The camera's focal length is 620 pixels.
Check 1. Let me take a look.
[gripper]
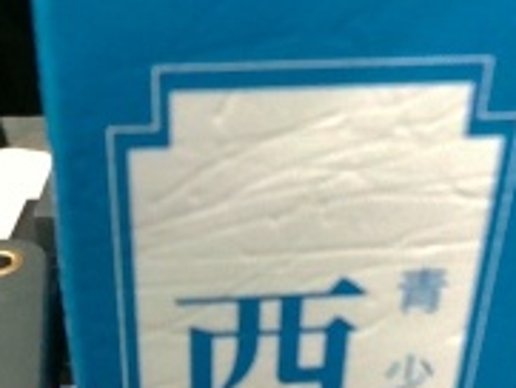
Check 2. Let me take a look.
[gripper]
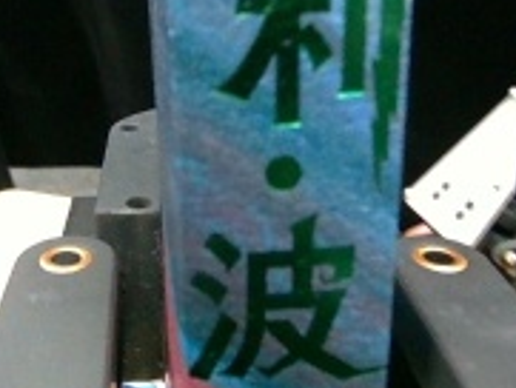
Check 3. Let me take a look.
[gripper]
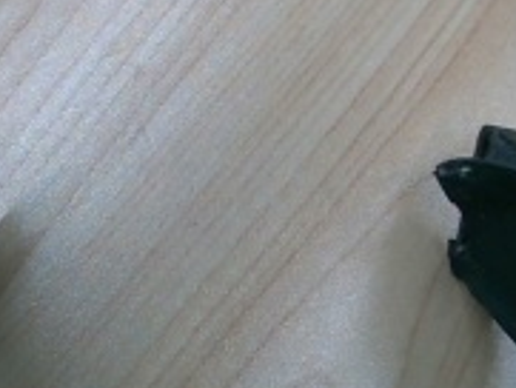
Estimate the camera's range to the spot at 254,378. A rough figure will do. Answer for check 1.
Depth: 6 centimeters.
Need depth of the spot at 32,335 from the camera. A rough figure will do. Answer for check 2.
Roughly 6 centimeters from the viewpoint.
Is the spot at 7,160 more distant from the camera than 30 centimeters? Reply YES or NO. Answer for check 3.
NO
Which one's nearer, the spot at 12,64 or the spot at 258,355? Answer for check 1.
The spot at 258,355, I think.
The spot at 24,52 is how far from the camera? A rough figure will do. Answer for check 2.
I'd say 142 centimeters.
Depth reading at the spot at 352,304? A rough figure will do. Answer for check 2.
Approximately 6 centimeters.
